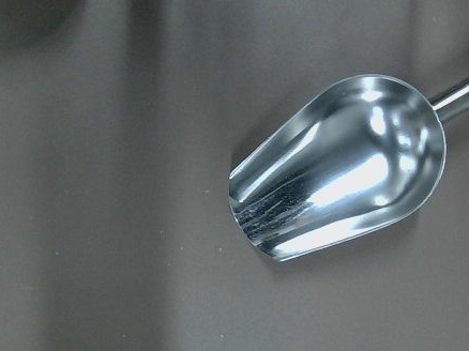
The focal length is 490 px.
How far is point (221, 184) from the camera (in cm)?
35.7
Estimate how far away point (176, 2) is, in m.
0.347
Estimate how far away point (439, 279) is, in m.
0.369
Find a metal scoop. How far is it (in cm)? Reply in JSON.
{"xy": [339, 171], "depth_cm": 33.3}
